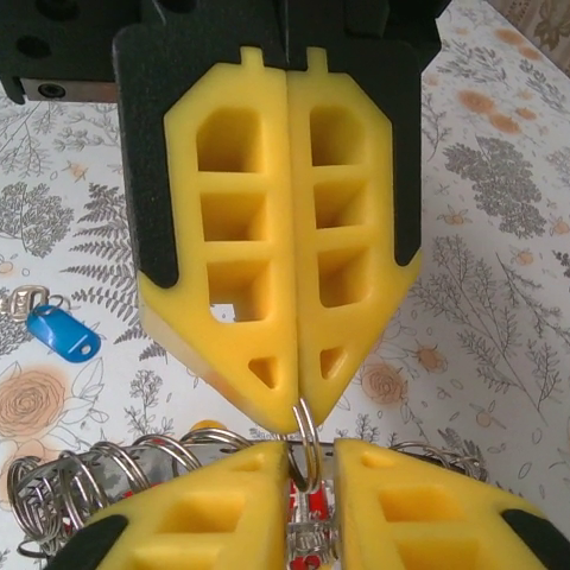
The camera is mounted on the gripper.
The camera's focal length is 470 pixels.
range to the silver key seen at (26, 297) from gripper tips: 263 mm.
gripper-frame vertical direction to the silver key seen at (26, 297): Down.
